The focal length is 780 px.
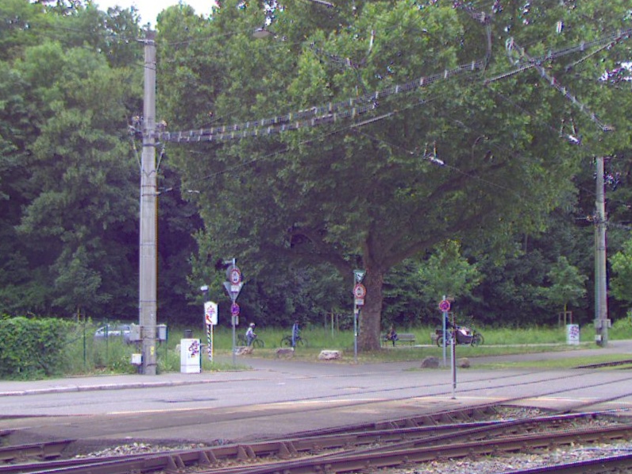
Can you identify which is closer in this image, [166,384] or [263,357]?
[166,384]

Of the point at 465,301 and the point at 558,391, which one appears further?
the point at 465,301

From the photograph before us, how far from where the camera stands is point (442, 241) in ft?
147

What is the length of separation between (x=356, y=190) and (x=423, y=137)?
4163 millimetres

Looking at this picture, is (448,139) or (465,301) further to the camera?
(465,301)

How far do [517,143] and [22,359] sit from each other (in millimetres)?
20547

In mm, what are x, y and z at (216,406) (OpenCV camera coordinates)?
(-1723, 2806, 13224)

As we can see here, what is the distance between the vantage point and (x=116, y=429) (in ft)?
33.2

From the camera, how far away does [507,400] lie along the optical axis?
623 inches

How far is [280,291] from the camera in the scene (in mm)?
58914

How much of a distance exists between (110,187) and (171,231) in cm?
1274

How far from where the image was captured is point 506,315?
208 ft

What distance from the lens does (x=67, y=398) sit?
1556 cm

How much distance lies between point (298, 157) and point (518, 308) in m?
35.5

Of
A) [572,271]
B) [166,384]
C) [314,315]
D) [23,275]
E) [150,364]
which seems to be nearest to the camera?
[166,384]

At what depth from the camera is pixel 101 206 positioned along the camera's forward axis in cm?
4945

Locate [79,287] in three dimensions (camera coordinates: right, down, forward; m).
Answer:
(-14.77, 2.93, 47.09)

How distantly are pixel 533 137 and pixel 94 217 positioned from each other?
1346 inches

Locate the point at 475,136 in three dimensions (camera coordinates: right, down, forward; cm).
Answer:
(582, -356, 3077)

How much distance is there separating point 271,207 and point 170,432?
27.2m

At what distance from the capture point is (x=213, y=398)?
15.0 meters

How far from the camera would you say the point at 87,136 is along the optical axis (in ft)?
162

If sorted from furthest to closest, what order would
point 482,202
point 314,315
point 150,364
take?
point 314,315, point 482,202, point 150,364
